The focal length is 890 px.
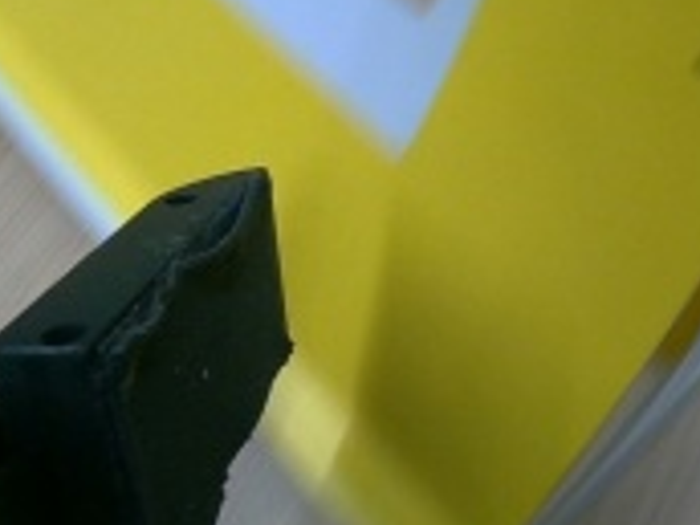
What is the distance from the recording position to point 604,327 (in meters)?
0.102

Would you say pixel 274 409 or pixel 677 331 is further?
pixel 274 409

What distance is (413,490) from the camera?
0.396ft

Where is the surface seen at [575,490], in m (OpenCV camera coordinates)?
(0.029, 0.030, 0.112)

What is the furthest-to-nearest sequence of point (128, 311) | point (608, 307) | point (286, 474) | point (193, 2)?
point (193, 2) → point (286, 474) → point (608, 307) → point (128, 311)

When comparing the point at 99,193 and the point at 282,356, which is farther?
the point at 99,193

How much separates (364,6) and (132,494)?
0.298 feet

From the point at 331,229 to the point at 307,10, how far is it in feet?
0.126

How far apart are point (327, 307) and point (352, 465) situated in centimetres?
2.3

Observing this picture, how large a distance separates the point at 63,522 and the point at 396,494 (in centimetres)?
5.5

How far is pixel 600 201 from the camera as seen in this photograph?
10.3cm

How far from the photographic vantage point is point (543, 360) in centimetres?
10.8

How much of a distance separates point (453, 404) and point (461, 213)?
26mm

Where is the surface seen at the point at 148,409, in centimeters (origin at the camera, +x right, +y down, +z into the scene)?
(-1.6, 1.2, 7.6)

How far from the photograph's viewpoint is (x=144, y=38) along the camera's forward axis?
0.528 ft

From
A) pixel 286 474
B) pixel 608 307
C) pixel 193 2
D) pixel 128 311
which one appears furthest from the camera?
pixel 193 2

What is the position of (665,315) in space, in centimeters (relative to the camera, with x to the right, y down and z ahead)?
(3.6, 0.6, 9.6)

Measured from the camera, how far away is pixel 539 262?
0.358ft

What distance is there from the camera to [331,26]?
144 mm

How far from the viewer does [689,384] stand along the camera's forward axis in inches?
4.61

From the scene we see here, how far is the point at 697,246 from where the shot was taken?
0.093 m
